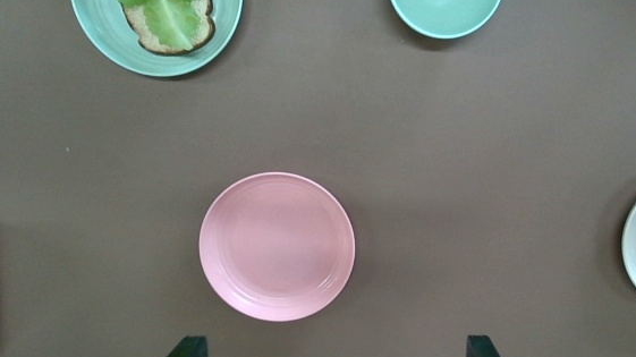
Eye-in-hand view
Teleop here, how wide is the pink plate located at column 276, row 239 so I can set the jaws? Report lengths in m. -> 0.198
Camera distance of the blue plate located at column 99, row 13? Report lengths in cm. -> 52.5
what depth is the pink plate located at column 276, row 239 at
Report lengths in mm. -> 585
